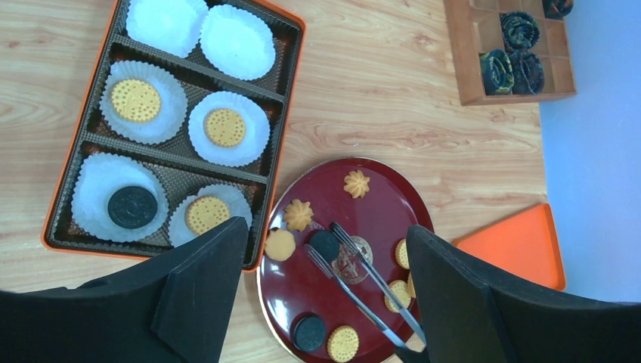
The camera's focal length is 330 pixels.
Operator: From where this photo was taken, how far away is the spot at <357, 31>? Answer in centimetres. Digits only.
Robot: 52.5
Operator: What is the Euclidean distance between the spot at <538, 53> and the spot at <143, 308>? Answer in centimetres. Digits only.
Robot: 85.7
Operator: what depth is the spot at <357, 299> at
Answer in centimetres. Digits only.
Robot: 45.9
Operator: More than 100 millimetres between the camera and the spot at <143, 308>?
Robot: No
